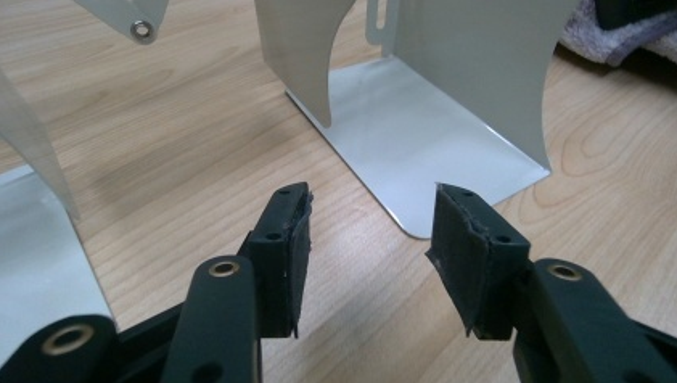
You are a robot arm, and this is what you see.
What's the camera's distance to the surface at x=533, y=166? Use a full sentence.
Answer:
The picture puts the surface at x=533, y=166 at a depth of 17.6 centimeters.
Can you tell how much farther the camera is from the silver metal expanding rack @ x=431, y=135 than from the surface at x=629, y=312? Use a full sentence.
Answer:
The range offset of the silver metal expanding rack @ x=431, y=135 beyond the surface at x=629, y=312 is 6.5 centimeters.
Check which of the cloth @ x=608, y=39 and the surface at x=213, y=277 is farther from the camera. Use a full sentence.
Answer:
Checking the cloth @ x=608, y=39 against the surface at x=213, y=277, the farther from the camera turns out to be the cloth @ x=608, y=39.
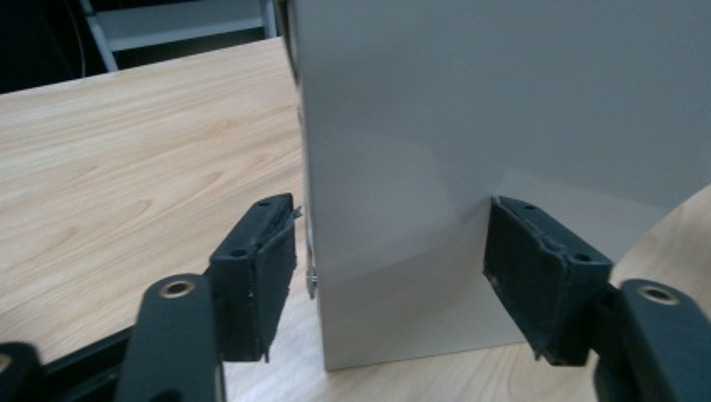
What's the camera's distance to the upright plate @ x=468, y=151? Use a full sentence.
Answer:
The picture puts the upright plate @ x=468, y=151 at a depth of 8.7 centimeters.
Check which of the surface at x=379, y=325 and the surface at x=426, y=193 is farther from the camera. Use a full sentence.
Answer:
Checking the surface at x=379, y=325 against the surface at x=426, y=193, the farther from the camera turns out to be the surface at x=379, y=325.
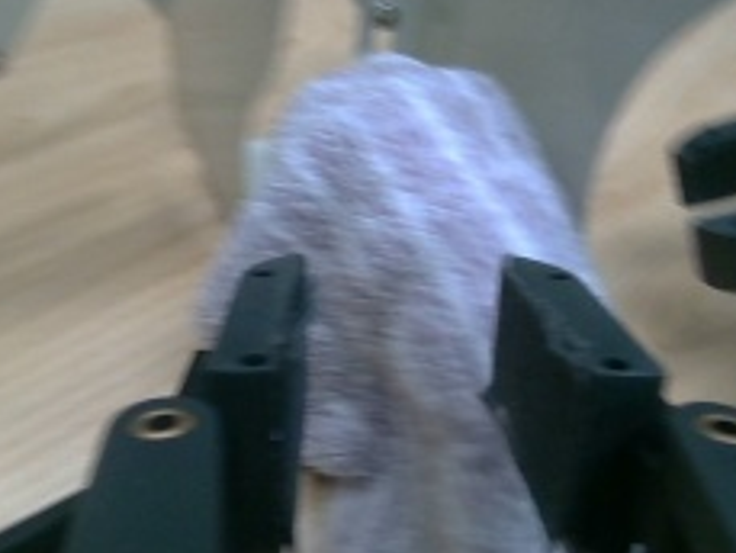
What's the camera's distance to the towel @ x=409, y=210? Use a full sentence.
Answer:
The picture puts the towel @ x=409, y=210 at a depth of 14.8 centimeters.
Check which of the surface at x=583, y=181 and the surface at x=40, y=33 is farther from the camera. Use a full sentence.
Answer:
Checking the surface at x=583, y=181 against the surface at x=40, y=33, the farther from the camera turns out to be the surface at x=40, y=33.
